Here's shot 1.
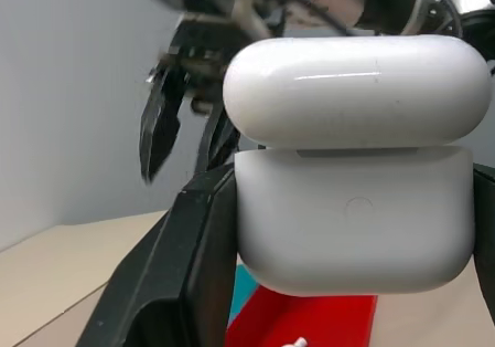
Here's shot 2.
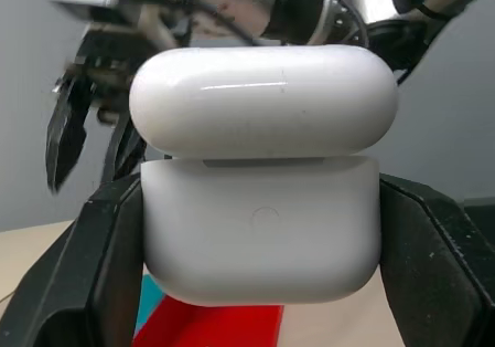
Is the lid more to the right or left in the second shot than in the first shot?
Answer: Left
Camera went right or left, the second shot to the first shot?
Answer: Left
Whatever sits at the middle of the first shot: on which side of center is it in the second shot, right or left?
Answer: Left
